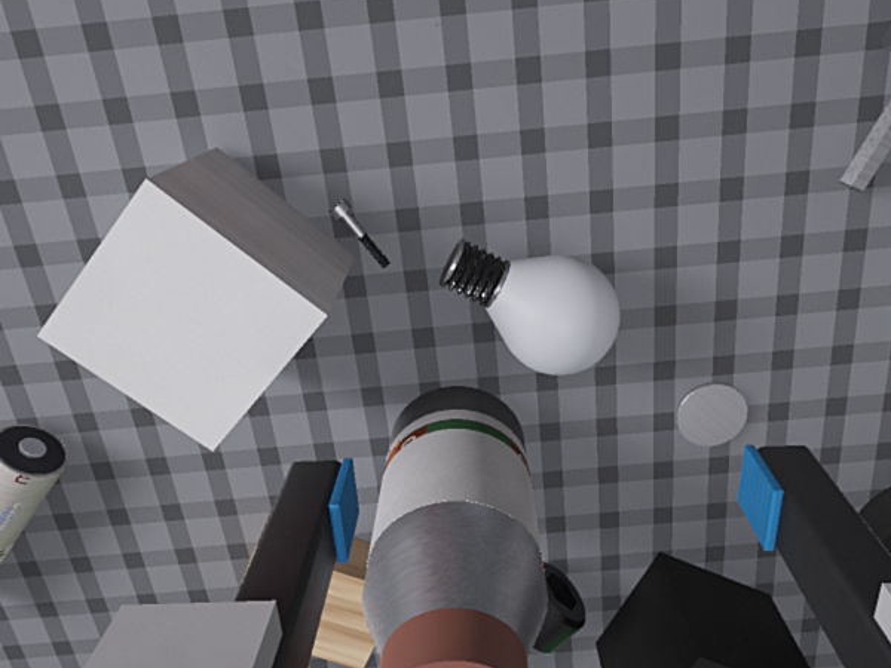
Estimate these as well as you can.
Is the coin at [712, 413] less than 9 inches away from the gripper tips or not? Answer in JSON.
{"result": true}

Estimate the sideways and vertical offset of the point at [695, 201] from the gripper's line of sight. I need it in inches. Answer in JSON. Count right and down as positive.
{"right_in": 1.8, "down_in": -1.3}

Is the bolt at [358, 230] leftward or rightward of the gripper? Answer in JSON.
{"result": "left"}

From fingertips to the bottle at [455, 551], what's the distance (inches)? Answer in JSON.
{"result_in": 1.2}

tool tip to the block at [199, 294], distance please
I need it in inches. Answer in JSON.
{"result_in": 3.3}

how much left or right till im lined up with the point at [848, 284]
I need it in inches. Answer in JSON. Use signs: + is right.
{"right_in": 3.7}

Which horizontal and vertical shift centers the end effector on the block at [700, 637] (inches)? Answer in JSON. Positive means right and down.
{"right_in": 2.0, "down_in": 3.4}

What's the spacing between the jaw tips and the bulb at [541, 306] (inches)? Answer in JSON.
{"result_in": 2.2}

